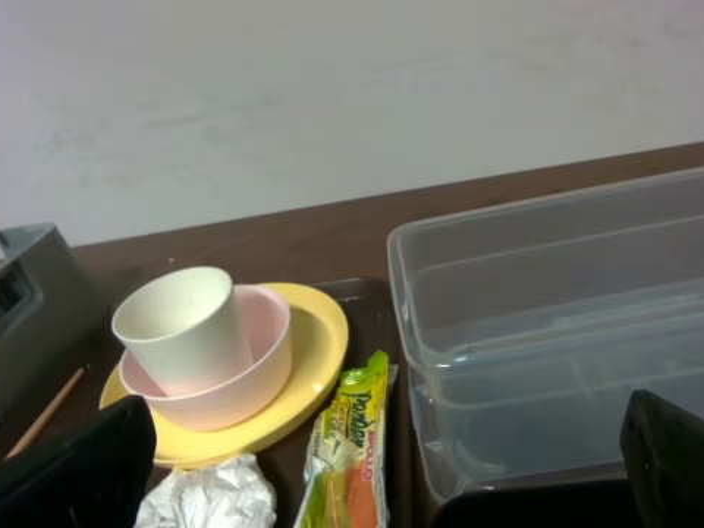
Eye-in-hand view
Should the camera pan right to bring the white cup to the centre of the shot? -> No.
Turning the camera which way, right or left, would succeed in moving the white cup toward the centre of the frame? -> Left.
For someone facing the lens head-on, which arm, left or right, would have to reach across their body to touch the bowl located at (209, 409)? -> Left.
